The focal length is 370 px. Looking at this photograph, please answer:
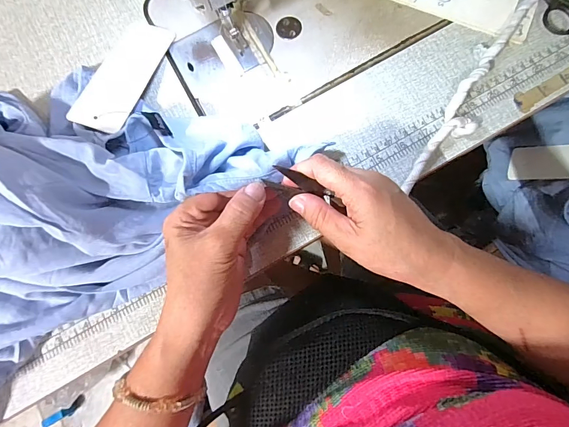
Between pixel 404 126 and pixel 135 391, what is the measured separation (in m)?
0.287

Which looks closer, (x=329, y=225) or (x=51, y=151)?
(x=329, y=225)

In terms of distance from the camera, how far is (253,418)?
0.335 m

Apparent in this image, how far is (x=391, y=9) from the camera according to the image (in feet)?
1.091

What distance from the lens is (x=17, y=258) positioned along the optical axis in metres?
0.284

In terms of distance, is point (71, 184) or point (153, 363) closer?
point (153, 363)

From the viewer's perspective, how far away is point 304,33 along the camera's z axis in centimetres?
34.1

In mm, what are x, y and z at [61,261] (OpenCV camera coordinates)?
(-164, 34, 289)

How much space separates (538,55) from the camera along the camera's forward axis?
31.3 centimetres

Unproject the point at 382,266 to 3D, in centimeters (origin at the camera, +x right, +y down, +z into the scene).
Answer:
(6.8, 3.5, 25.0)

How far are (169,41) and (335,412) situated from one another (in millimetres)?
364

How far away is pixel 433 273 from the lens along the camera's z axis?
0.805 ft

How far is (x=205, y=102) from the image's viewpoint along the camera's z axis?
342mm

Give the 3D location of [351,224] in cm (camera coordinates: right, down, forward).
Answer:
(4.8, 0.7, 25.5)

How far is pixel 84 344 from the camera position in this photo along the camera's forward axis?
326 mm

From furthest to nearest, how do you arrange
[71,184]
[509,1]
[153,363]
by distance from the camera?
[509,1]
[71,184]
[153,363]

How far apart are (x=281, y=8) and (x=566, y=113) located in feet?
1.323

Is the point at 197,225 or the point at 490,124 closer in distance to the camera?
the point at 197,225

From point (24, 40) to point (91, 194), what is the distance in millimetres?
207

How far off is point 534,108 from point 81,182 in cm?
38.7

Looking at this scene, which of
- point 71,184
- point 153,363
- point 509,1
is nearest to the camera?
point 153,363

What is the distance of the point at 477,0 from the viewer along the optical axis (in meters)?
0.324

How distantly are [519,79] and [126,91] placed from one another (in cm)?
36.1
